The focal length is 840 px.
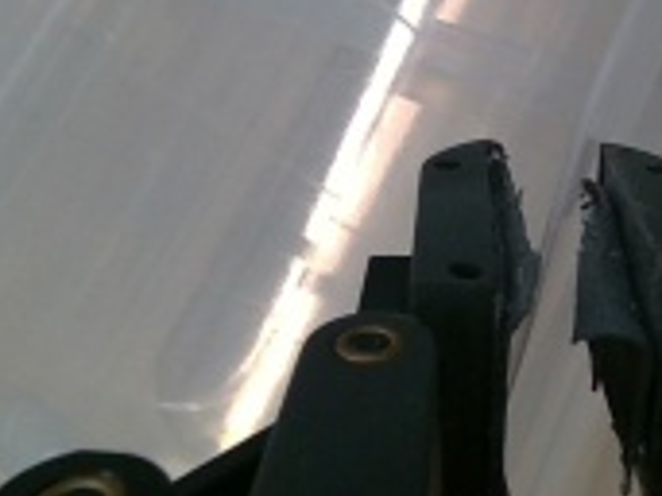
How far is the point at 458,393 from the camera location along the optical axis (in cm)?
8.2

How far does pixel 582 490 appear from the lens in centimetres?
23.5

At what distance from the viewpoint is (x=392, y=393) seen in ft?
0.225

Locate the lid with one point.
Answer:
[238, 60]

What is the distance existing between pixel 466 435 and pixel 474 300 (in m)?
0.014

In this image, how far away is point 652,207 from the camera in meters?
0.089

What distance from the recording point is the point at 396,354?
0.239 feet

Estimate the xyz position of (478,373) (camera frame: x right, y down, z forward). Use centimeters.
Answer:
(1.4, 1.2, 8.1)

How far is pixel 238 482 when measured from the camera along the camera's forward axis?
72mm

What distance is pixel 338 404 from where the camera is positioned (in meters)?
0.068

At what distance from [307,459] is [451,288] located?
0.025m

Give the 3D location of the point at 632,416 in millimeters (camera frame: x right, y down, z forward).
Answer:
(30, 17, 82)

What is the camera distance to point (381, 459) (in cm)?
6.2
